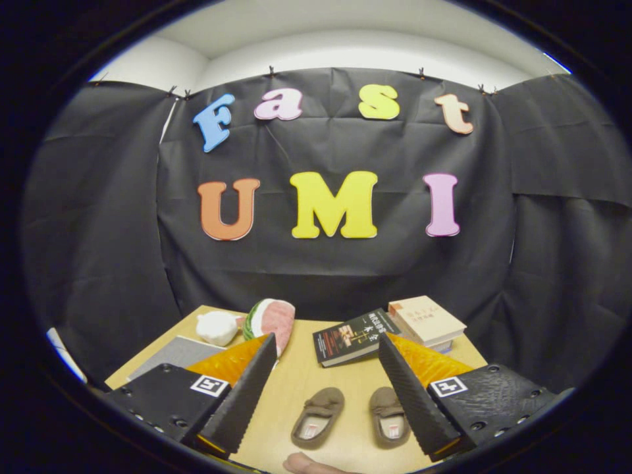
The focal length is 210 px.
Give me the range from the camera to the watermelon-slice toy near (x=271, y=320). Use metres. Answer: roughly 0.610 m
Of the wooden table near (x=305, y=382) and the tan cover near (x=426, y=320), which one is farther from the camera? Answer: the tan cover
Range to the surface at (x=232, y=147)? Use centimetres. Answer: roughly 90.7 cm
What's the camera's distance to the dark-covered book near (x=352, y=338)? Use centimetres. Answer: roughly 55.7 cm
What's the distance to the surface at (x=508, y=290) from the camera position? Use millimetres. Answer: roughly 676 mm
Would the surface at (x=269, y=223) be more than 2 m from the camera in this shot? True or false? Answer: false
